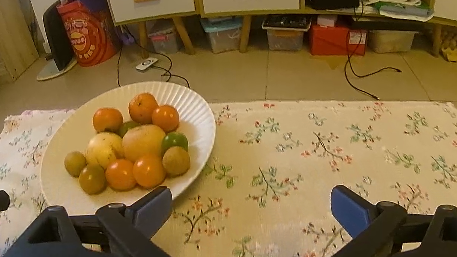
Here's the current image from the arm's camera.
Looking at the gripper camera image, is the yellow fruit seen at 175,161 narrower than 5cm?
Yes.

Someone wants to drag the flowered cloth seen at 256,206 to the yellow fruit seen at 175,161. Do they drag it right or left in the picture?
left

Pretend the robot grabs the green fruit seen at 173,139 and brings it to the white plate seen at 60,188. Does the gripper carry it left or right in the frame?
left

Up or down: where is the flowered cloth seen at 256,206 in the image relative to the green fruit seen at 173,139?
down

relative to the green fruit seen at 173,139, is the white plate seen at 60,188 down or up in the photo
down

